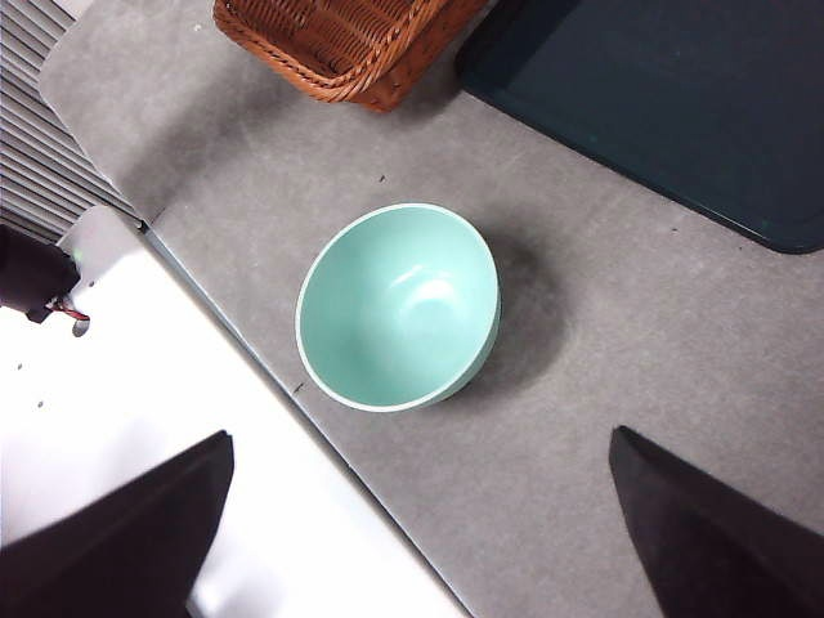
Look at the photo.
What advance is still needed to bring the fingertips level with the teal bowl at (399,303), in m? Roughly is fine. 0.24 m
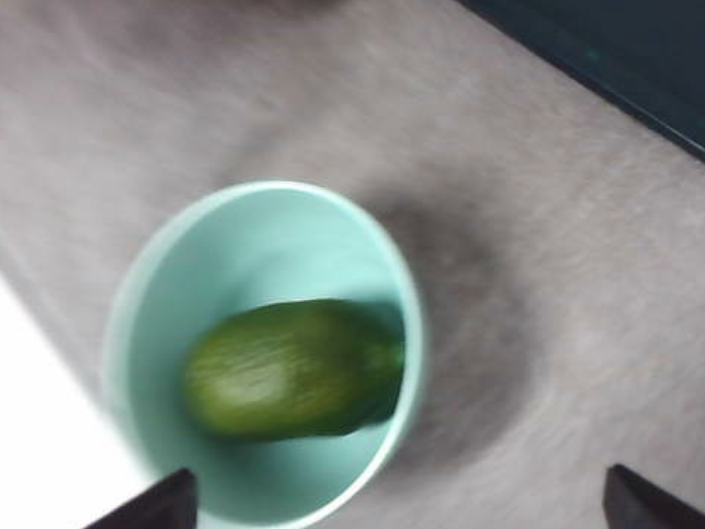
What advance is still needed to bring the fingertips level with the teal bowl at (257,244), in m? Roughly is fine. 0.15 m
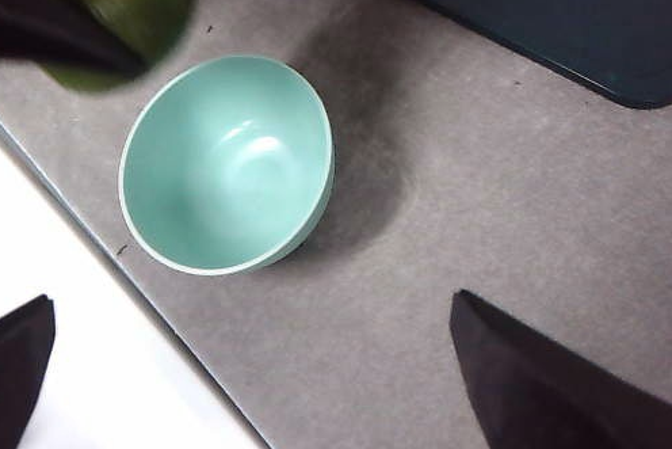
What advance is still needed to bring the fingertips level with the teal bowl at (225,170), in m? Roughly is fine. 0.24 m
